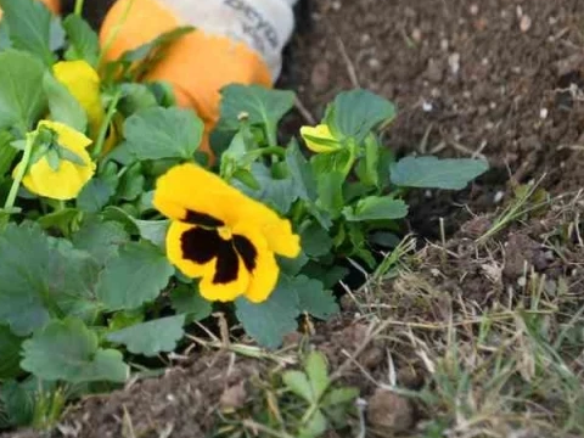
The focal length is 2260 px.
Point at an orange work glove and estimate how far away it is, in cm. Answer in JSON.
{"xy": [185, 55], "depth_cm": 112.7}
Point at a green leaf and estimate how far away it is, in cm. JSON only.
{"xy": [33, 278], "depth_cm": 99.2}
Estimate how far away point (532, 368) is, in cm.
95.3
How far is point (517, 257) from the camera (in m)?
1.014
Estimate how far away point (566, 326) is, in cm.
97.5
